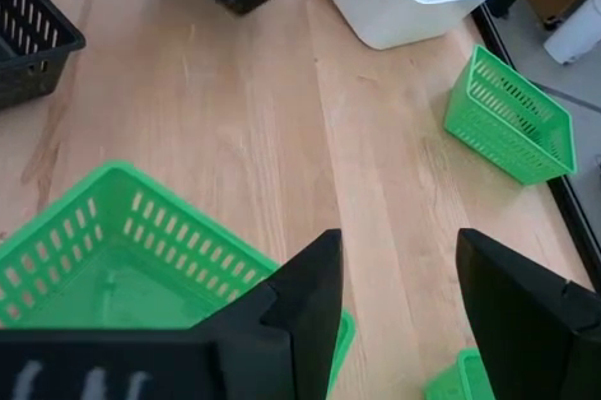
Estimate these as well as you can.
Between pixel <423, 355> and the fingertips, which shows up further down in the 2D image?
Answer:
pixel <423, 355>
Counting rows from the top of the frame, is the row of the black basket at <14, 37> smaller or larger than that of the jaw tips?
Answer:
smaller
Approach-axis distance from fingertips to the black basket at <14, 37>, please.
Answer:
approximately 16.8 centimetres
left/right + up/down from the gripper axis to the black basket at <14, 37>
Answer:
left by 22.5 centimetres, up by 4.6 centimetres
